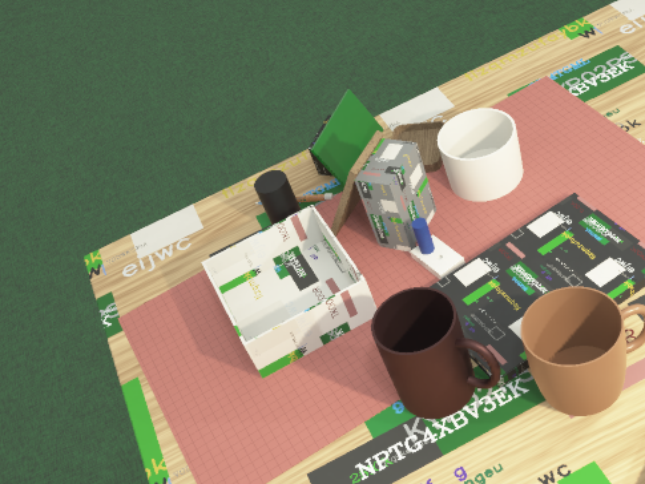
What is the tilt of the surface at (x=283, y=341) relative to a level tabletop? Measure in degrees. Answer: 90°
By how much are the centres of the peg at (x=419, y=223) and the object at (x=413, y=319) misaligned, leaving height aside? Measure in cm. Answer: 19.8 cm
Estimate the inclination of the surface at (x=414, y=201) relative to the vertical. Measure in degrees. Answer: 0°
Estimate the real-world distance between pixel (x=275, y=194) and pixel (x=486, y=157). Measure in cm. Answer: 27.0 cm
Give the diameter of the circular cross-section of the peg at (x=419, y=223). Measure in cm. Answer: 1.8 cm
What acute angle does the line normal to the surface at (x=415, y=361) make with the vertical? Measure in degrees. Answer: 89°
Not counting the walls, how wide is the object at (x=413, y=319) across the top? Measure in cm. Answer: 8.2 cm
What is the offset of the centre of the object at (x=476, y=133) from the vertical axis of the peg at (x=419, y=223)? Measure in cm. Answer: 14.9 cm
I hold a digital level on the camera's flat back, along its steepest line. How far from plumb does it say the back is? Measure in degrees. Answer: 42°
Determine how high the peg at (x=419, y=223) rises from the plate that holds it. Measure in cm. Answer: 4.5 cm
